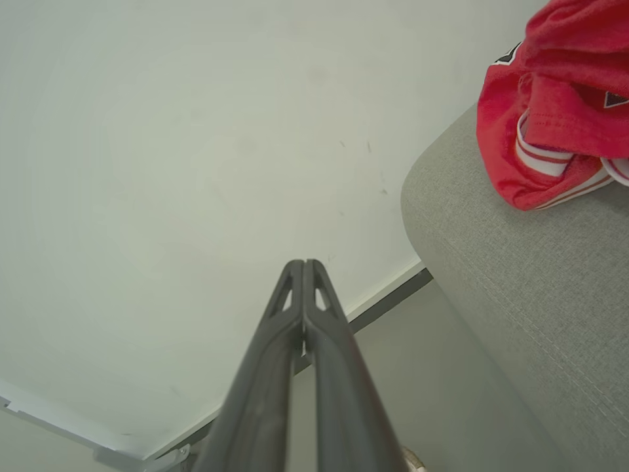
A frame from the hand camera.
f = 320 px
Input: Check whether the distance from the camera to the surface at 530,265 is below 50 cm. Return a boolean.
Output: True
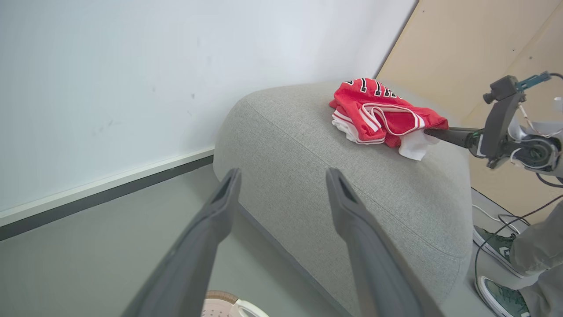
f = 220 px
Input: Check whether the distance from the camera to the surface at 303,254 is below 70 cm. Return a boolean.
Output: True
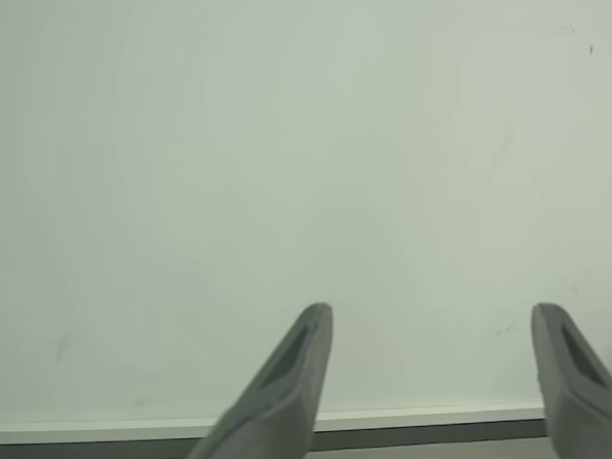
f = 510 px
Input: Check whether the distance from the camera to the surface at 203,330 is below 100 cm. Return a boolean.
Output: True
